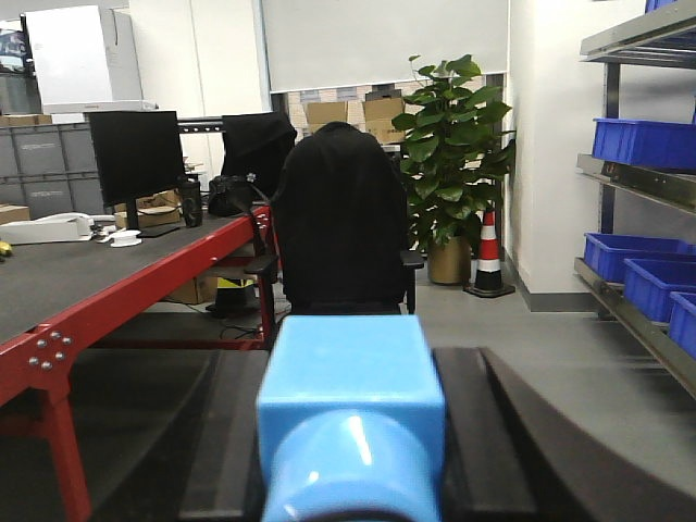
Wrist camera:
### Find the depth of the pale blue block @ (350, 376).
8.8 cm or so.

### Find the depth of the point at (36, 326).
116.6 cm or so.

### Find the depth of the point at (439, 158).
309.2 cm or so.

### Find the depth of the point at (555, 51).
255.4 cm or so.

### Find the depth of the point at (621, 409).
196.9 cm or so.

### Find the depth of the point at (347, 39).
343.1 cm or so.

